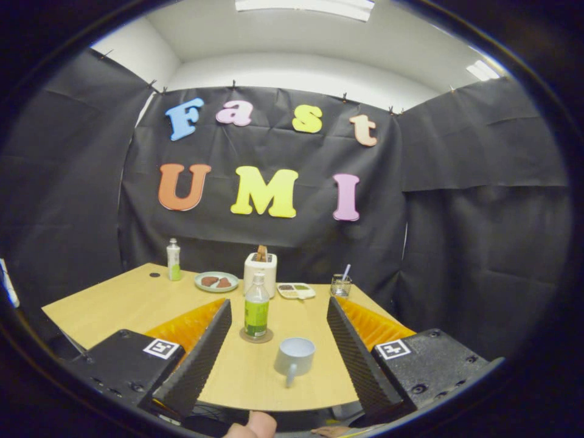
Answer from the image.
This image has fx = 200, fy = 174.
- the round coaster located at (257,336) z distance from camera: 43.1 cm.
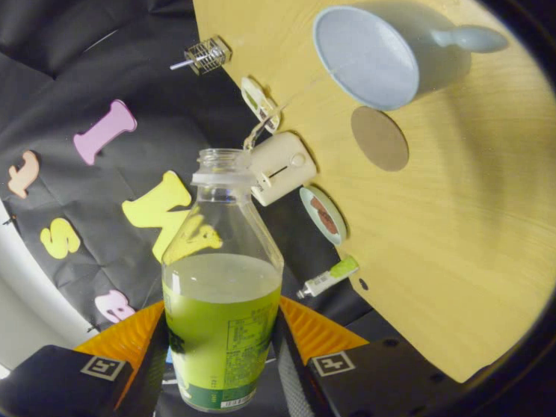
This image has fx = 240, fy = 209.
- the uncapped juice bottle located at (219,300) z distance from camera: 9.2 cm.
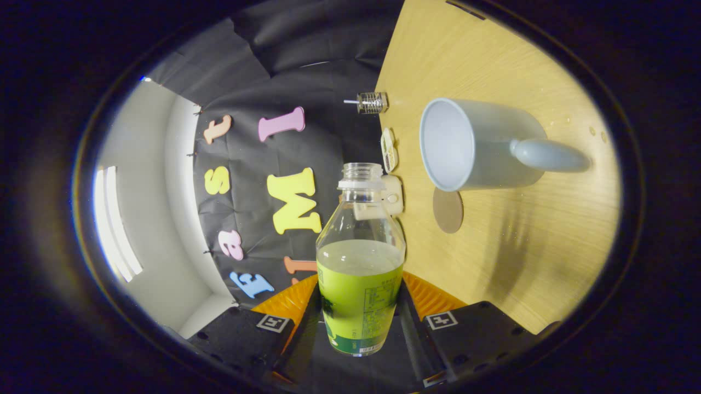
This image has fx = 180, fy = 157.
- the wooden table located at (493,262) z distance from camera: 16.8 cm.
